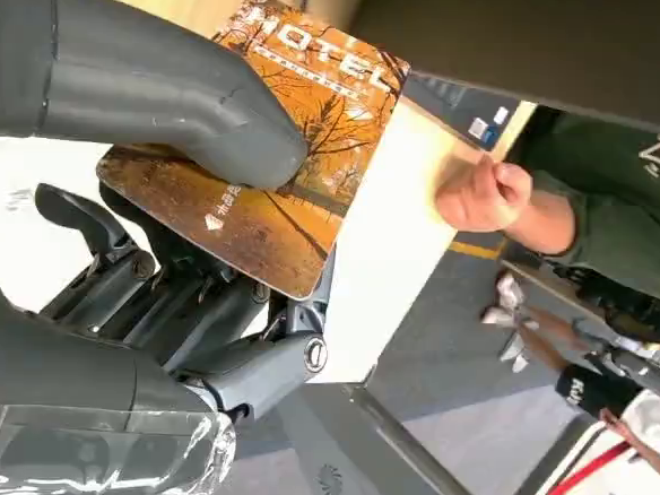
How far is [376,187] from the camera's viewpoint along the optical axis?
440 mm

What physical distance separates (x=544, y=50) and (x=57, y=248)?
0.26 metres

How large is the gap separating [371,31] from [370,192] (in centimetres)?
15.9

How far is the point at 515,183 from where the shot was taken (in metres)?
0.47

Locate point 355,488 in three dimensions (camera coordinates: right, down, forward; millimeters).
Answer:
(65, 644, 1311)

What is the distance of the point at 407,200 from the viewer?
48.0 cm

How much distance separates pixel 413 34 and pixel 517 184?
24.3 centimetres

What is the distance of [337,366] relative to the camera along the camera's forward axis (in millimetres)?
549

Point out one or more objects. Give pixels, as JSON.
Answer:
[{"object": "card", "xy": [339, 152]}]

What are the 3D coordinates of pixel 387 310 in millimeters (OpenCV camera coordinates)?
(62, 70, 557)

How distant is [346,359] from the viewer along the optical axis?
55.5 cm

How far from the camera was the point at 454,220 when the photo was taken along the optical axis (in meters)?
0.51

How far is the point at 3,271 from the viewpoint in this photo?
0.25m

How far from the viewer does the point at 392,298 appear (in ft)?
1.81

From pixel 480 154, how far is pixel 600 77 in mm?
357
